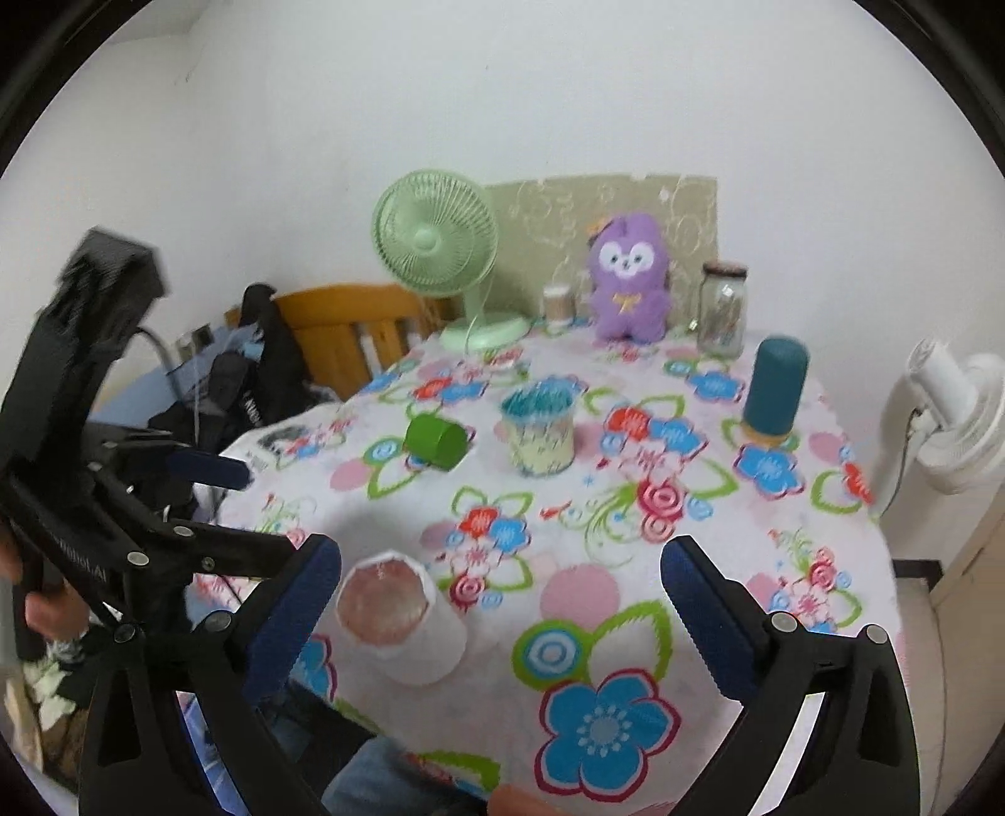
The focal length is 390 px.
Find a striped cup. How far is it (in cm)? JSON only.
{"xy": [537, 432], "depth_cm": 34.3}
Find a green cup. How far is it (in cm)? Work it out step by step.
Position in the image: (434, 439)
Opposite edges: (406, 431), (466, 453)
Apparent size = √((466 − 406)² + (453 − 431)²) = 64 px
Actual size ≈ 6.8 cm
Distance from the camera = focal length × actual size / apparent size = 390 × 6.8 / 64 = 41.4 cm
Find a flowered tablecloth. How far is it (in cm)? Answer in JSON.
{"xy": [660, 439], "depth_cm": 39.3}
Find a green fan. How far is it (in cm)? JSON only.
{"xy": [436, 245], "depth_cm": 54.4}
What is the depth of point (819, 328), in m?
0.53
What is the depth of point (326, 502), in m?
0.39
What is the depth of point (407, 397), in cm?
57.2
